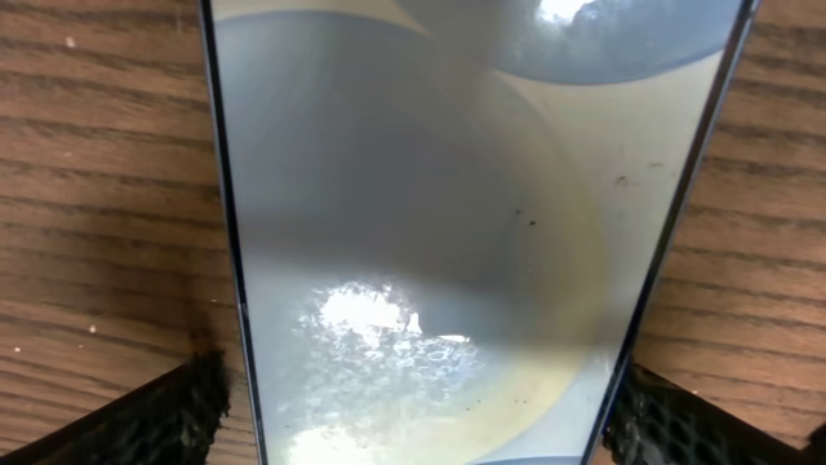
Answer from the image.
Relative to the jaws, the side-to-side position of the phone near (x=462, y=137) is 0.9 cm to the right.
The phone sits 6.7 cm from the camera.
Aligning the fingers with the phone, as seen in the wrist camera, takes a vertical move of 5.7 cm up.
